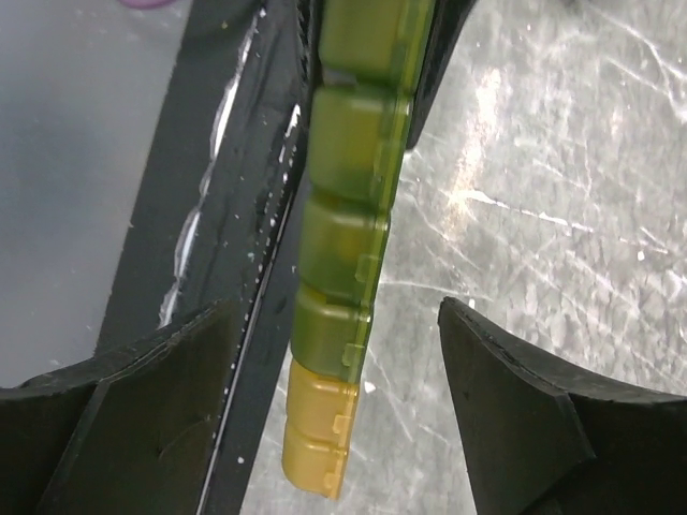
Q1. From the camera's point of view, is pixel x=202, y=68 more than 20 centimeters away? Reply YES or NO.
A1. YES

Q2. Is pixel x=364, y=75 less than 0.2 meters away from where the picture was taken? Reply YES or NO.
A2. YES

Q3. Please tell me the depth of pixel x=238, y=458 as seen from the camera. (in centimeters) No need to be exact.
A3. Approximately 35 centimeters

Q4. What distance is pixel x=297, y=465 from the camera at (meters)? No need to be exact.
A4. Approximately 0.15 meters

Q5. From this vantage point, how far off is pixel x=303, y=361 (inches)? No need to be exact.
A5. Approximately 5 inches

